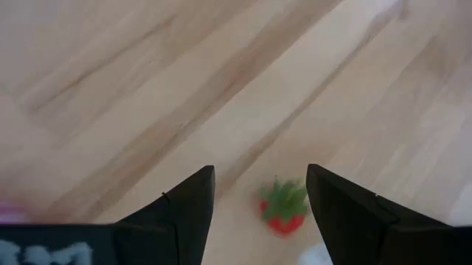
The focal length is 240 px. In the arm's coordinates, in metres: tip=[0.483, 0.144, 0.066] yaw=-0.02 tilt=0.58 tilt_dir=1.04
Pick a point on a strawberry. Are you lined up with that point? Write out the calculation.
Strawberry: pixel (283, 213)
Where the gripper would land: (222, 171)
Offset right in the picture ≈ 0.041 m
Offset up in the picture ≈ -0.029 m
Picture right, in the arm's axes = (cos(yaw), sin(yaw)) = (cos(-0.02), sin(-0.02)) = (1.000, -0.020)
Picture up, in the arm's axes = (-sin(yaw), cos(yaw)) = (0.020, 1.000)
Move = offset right * picture right + offset up * picture up = 0.041 * (1.000, -0.020) + (-0.029) * (0.020, 1.000) = (0.040, -0.030) m
Goal = tip + move = (0.483, 0.144) + (0.040, -0.030) = (0.523, 0.114) m
Length of the move = sqrt(0.040^2 + (-0.030)^2) = 0.050 m
Lined up (within 0.02 m)? 0.050 >= 0.02, so no
